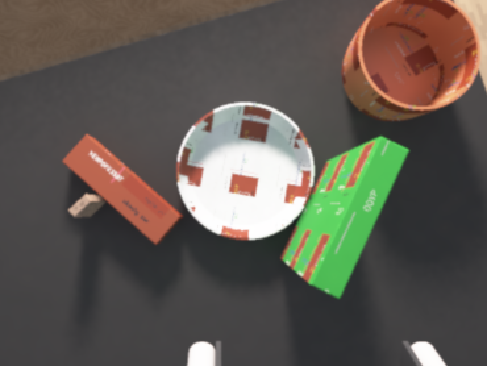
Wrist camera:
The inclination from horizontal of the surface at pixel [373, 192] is 0 degrees.
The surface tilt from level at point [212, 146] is 0 degrees.
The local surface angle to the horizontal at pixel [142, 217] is 0 degrees.
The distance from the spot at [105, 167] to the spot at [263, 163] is 166 mm.
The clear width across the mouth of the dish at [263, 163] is 137 mm.
